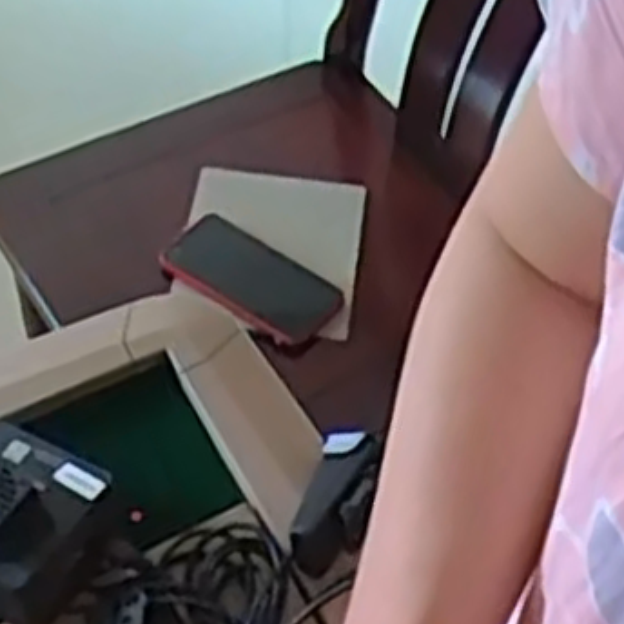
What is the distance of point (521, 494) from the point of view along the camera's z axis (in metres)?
0.409

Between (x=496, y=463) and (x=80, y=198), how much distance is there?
0.846 m

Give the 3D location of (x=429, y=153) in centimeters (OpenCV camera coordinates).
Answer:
(11.6, -15.7, 119.7)

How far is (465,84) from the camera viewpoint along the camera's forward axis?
113.8 cm

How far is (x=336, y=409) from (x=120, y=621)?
1.628 ft

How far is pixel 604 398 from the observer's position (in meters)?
0.326

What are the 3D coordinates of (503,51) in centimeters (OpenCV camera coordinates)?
(17.5, -23.9, 109.7)

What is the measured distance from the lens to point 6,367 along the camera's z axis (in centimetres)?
70.0

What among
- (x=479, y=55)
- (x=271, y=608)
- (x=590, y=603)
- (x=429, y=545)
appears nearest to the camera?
(x=590, y=603)

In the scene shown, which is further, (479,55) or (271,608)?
(479,55)

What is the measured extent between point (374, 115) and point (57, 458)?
758 mm

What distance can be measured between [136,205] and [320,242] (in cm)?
18.9

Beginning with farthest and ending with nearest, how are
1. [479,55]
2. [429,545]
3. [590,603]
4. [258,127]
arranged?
1. [258,127]
2. [479,55]
3. [429,545]
4. [590,603]

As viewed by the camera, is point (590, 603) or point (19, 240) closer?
point (590, 603)

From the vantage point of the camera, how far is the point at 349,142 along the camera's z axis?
1282mm

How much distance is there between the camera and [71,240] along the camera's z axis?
120.9 centimetres

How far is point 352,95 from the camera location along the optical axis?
130.5 cm

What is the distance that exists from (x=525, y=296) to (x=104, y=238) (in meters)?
0.841

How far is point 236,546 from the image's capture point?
2.022 feet

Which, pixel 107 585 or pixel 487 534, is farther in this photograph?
pixel 107 585

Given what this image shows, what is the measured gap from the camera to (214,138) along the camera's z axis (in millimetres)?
1236

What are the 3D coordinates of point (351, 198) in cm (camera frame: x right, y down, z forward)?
(3.9, -11.3, 120.9)

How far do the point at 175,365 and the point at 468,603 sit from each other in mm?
330
